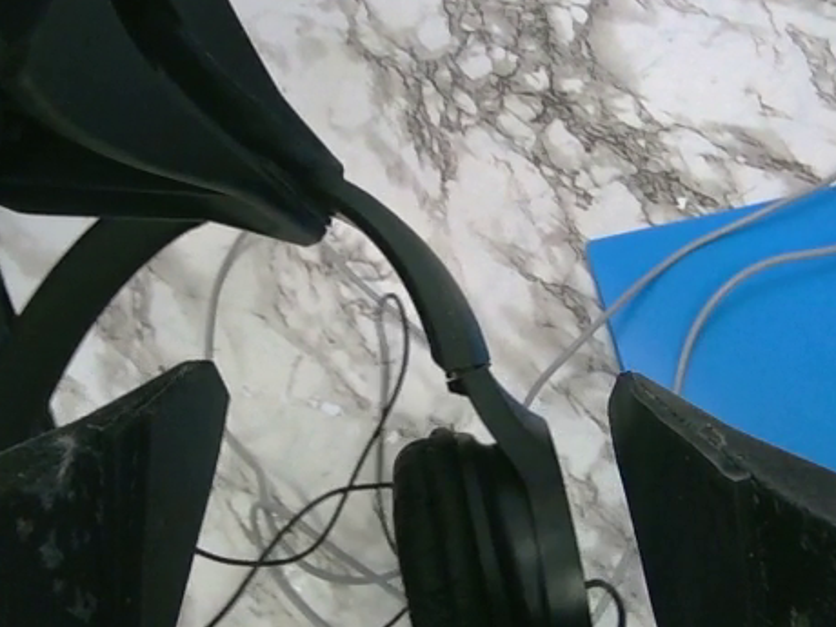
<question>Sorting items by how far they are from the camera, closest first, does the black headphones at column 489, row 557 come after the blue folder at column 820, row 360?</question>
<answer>no</answer>
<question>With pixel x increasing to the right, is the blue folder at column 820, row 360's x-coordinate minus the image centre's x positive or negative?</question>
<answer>positive</answer>
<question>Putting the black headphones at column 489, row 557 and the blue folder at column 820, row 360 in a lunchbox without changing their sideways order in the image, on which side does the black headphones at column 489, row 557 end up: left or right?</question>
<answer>left</answer>
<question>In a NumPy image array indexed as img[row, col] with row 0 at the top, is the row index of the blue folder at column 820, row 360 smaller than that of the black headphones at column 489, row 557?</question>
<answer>yes</answer>
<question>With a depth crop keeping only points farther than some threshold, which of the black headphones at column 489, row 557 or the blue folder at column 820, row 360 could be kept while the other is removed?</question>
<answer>the blue folder</answer>
